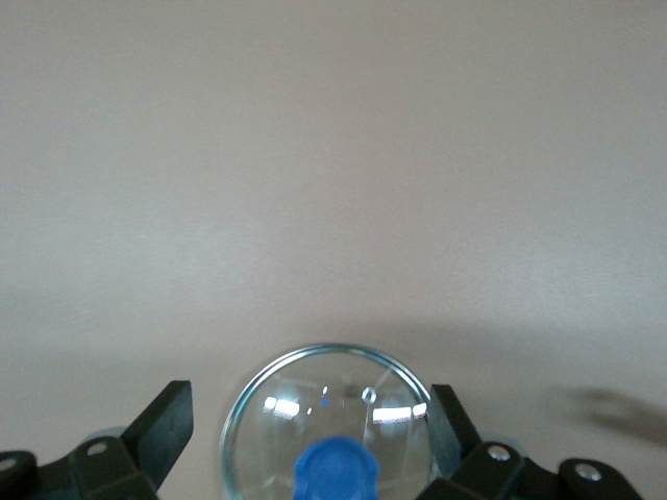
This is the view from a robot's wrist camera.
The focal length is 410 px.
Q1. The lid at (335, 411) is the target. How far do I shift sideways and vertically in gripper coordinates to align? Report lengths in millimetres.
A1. 9 right / 73 down

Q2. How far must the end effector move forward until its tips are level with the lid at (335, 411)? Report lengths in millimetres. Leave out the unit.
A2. 144

